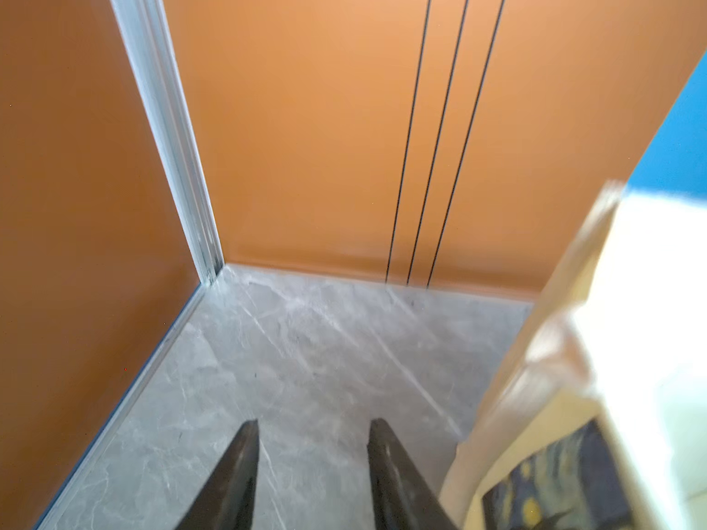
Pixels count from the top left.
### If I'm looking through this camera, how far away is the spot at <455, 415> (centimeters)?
Looks like 38.2 centimeters.

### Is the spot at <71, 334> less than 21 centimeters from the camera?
no

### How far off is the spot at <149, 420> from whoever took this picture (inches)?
I'd estimate 13.3 inches.

